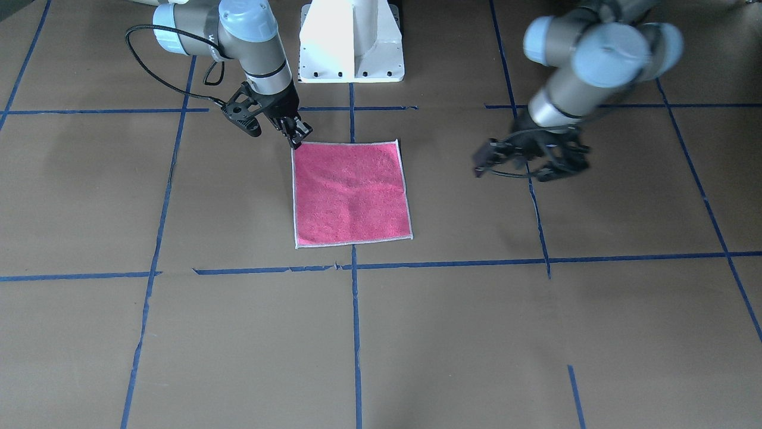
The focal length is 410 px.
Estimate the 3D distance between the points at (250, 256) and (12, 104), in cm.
69.8
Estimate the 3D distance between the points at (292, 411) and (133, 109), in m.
0.775
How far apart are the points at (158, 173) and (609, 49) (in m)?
0.877
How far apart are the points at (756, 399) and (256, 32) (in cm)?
108.0
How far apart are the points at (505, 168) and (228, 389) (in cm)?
73.4
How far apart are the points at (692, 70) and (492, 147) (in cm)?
82.0
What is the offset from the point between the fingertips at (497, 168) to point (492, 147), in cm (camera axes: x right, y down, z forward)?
-3.9, -2.2, -10.9
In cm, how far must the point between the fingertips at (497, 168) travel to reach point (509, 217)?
14.9
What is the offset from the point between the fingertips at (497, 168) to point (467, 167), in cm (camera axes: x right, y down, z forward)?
-2.7, -2.1, 15.4
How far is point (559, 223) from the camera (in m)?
0.892
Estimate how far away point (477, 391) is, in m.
0.752
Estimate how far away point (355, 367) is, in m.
0.756
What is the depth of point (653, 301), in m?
0.837
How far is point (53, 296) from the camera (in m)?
0.786
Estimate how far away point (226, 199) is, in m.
0.882
